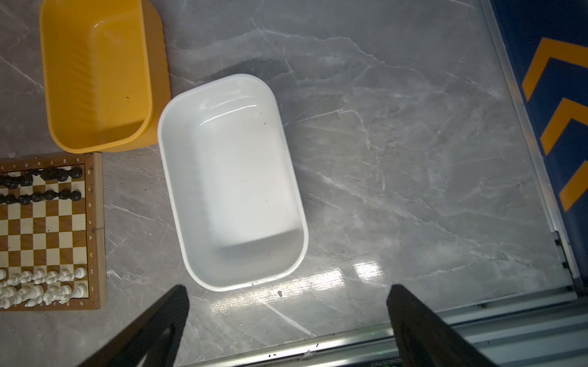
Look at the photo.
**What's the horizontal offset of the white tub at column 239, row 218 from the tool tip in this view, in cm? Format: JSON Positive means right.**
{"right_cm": -7.0}

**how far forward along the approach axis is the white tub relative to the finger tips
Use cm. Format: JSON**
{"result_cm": 19.8}

